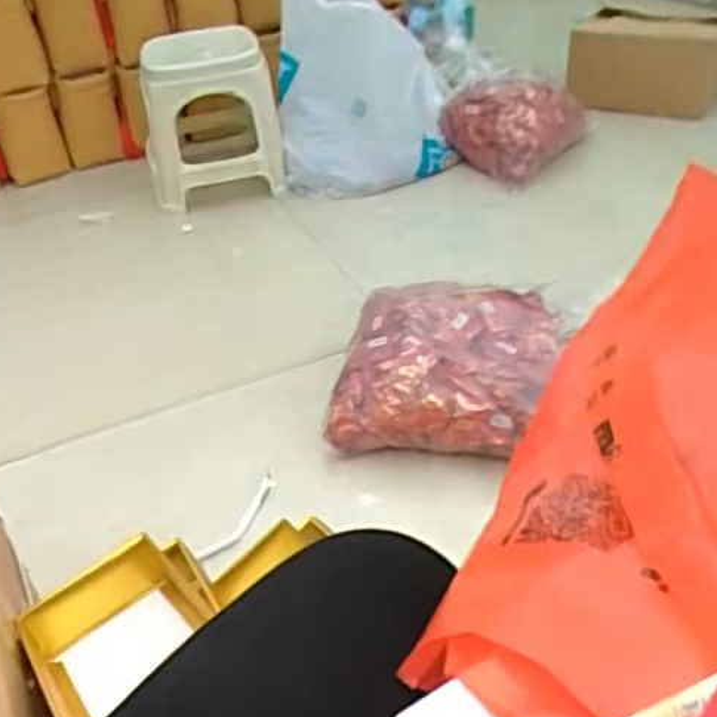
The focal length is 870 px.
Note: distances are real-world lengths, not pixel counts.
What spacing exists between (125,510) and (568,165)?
101.2cm

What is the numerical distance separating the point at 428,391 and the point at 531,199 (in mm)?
647

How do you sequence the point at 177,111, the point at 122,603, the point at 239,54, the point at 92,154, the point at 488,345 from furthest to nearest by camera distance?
the point at 92,154 > the point at 177,111 > the point at 239,54 > the point at 488,345 > the point at 122,603

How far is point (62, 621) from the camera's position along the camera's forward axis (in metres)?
0.704

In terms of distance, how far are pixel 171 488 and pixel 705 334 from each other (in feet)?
3.094

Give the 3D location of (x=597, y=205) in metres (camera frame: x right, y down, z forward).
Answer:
(0.428, -0.274, 1.579)

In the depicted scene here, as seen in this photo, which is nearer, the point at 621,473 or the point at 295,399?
the point at 621,473

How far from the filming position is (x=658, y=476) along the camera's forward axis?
1.108ft

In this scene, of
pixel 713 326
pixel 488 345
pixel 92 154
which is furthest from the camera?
pixel 92 154

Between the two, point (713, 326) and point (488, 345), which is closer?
point (713, 326)

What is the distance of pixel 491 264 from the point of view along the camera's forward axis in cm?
154.7

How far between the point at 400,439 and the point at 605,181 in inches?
29.71

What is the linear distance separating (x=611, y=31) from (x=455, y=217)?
0.492 m

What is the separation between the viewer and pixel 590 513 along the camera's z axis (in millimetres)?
361

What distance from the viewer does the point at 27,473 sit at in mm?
1181

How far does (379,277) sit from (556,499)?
1.193m

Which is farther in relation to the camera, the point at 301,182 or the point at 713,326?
the point at 301,182

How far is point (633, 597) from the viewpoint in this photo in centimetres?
31.4

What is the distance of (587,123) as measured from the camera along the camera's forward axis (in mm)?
1690

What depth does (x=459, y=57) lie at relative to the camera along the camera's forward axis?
73.83 inches

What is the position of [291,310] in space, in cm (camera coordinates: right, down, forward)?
(-11.2, -7.9, 143.0)

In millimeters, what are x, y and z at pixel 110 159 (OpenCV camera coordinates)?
(-545, -437, 1901)

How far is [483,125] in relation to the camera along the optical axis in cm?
156.5
